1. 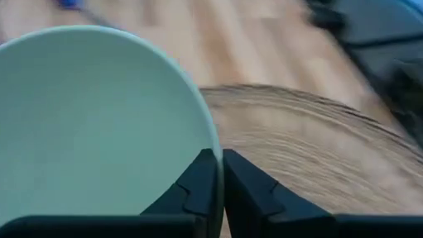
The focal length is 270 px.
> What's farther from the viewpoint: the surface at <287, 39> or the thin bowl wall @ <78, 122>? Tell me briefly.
The surface at <287, 39>, by depth.
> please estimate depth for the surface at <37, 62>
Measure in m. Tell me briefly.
0.128 metres from the camera.
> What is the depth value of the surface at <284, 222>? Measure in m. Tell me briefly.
It's roughly 0.053 metres from the lens.
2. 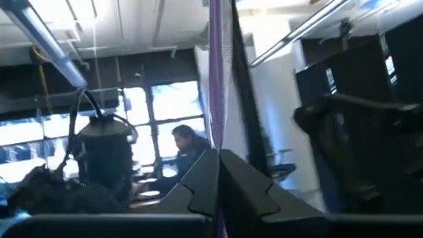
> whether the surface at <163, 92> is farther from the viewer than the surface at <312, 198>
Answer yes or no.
yes
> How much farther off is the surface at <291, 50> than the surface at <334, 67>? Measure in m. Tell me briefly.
by 1.613 metres
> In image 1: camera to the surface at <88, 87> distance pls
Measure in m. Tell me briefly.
That's 0.135 metres.
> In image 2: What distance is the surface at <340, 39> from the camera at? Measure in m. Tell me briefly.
Its depth is about 4.816 metres.
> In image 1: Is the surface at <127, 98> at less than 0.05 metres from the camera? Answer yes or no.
no
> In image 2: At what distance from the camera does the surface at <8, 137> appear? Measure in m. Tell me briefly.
It's 4.102 metres away.
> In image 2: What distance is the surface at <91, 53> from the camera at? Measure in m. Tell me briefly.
About 4.581 metres from the camera.
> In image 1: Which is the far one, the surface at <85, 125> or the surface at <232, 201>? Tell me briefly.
the surface at <85, 125>
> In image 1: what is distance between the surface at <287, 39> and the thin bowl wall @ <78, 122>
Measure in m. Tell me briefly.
My estimate is 0.322 metres.
